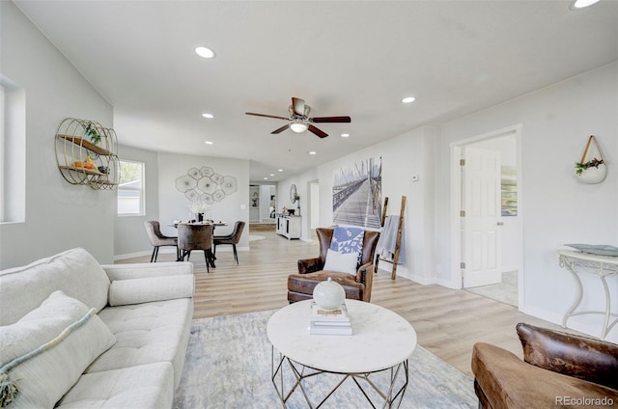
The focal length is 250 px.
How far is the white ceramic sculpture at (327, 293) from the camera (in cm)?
148.2
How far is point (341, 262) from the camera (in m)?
2.752
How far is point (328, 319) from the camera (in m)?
1.386
